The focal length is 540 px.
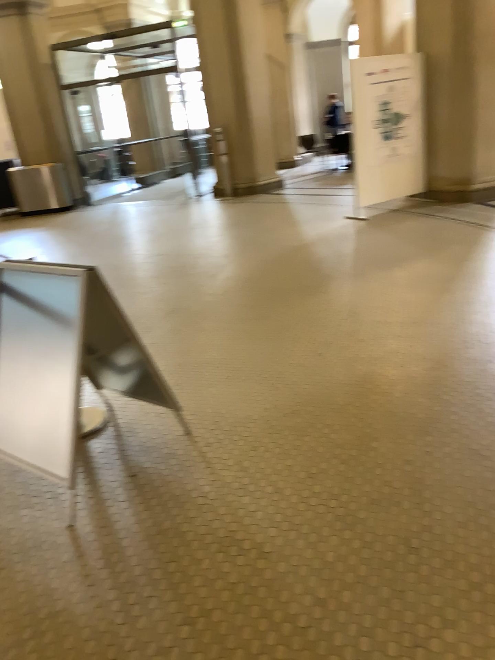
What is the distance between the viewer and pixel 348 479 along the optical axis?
2.32 metres

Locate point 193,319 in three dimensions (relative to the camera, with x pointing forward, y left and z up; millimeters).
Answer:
(4344, 439, 67)

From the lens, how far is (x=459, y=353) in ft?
10.9

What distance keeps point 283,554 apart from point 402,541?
429 millimetres

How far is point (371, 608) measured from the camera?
1.72 metres

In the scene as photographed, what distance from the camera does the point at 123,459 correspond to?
2.65 metres

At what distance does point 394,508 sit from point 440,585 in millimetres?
383

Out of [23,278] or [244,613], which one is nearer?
[244,613]

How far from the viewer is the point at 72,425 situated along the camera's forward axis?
2246mm

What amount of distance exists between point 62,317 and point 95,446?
2.67ft

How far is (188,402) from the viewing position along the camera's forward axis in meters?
3.12

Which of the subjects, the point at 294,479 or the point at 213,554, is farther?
the point at 294,479

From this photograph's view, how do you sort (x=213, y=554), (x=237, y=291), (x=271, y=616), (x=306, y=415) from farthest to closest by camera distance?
(x=237, y=291) → (x=306, y=415) → (x=213, y=554) → (x=271, y=616)

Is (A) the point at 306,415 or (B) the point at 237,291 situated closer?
(A) the point at 306,415

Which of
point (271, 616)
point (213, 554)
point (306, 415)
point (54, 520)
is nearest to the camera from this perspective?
point (271, 616)

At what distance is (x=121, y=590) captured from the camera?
75.2 inches

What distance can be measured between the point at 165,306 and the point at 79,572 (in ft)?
9.47

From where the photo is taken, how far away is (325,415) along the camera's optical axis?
2818 millimetres

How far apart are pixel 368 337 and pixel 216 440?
1435mm

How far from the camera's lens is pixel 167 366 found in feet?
11.9

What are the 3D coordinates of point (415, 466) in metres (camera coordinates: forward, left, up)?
(2.35, -0.72, -0.60)

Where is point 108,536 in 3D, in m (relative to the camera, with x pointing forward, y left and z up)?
(2.17, 0.56, -0.83)

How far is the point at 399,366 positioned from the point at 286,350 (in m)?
0.76
